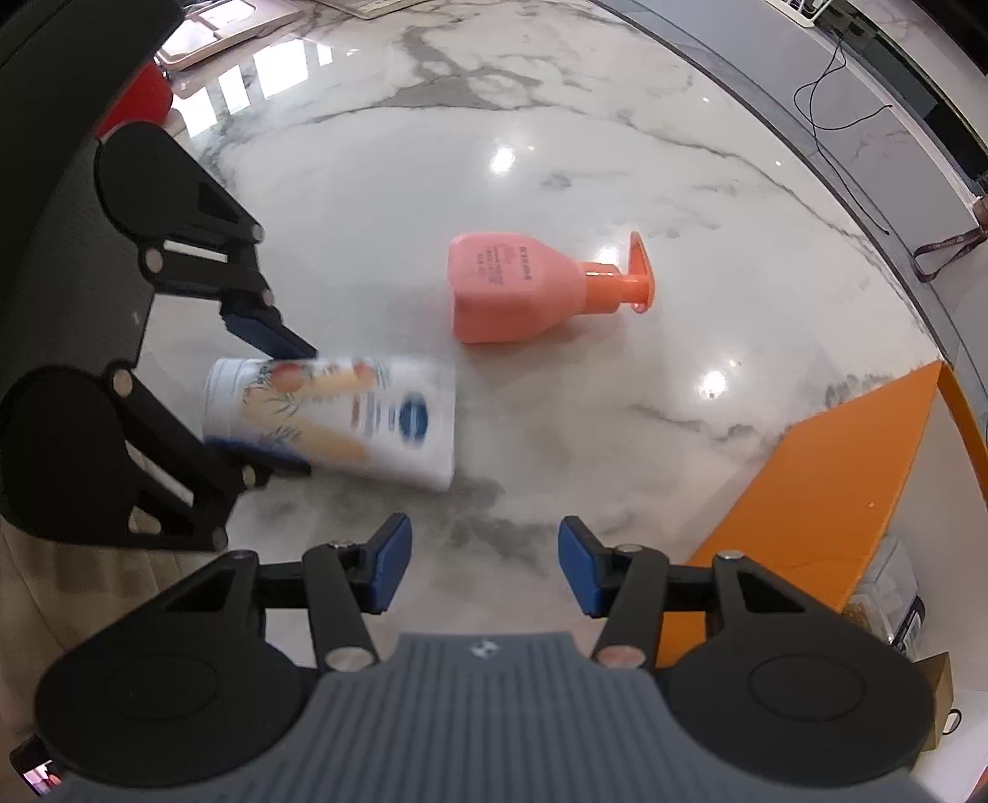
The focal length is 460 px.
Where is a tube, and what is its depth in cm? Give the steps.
Position in the image: (346, 420)
Opposite edges: (328, 469), (330, 357)
Span in the image = √((330 - 328)² + (469 - 357)²) = 112 px
Real span ≈ 4.7 cm
Distance from the camera = focal length · real span / span in the image = 460 · 4.7 / 112 = 19.3 cm
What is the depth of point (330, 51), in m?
0.279
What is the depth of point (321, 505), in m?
0.190
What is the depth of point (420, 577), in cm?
18.8
